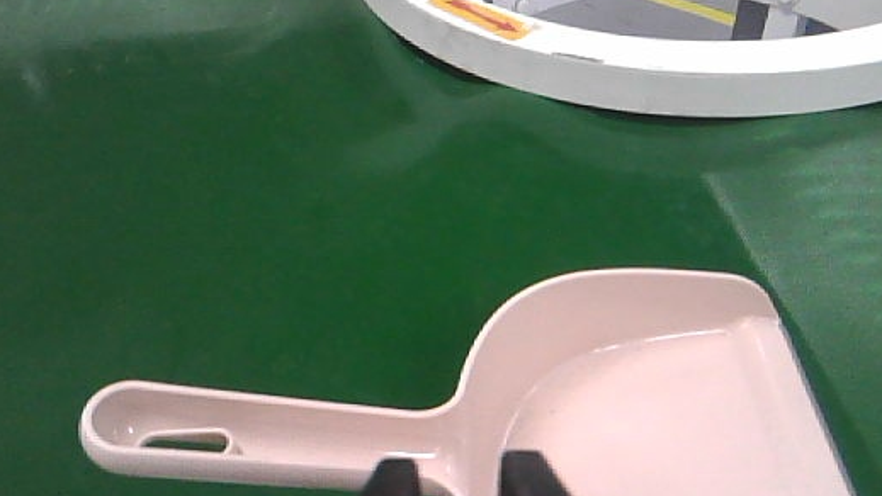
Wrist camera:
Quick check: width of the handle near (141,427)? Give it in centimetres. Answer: 3.0 centimetres.
